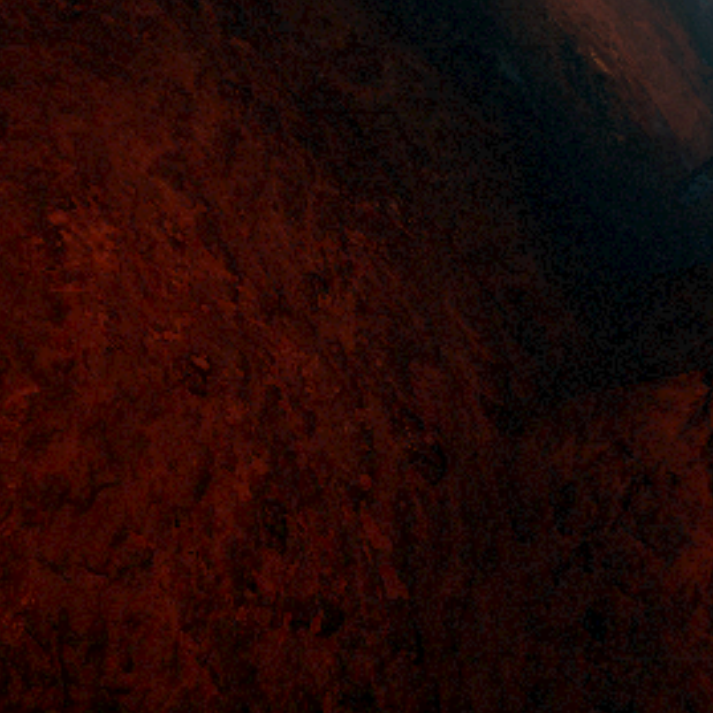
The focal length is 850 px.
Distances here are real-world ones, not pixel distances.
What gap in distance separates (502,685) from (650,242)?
4435 millimetres

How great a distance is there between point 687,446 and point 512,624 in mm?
899

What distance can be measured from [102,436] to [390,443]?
50.6 inches

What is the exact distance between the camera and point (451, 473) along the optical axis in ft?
10.8

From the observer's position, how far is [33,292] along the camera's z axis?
222 centimetres

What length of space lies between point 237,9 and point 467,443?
7.50 feet

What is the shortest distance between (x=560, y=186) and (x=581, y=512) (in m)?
2.96

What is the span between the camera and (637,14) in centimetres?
1091

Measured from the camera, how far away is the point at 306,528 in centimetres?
260

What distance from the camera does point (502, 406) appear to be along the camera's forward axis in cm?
376

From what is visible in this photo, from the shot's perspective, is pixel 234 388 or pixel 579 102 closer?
pixel 234 388

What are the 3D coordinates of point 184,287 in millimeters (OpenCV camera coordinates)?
(-575, -221, 2760)

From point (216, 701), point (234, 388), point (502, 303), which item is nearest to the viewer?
point (216, 701)

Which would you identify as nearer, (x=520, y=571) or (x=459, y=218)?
(x=520, y=571)

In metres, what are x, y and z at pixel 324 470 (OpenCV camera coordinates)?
(-0.12, 0.39, 2.82)

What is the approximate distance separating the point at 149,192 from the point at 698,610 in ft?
7.40

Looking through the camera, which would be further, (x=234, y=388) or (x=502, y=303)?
(x=502, y=303)

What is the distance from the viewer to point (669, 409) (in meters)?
3.39

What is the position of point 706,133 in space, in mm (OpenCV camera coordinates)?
(3785, -2409, 9997)

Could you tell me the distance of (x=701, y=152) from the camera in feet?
31.2

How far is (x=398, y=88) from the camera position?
15.4 feet

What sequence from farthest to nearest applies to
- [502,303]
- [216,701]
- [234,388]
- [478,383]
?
1. [502,303]
2. [478,383]
3. [234,388]
4. [216,701]

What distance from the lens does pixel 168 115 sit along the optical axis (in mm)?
3155
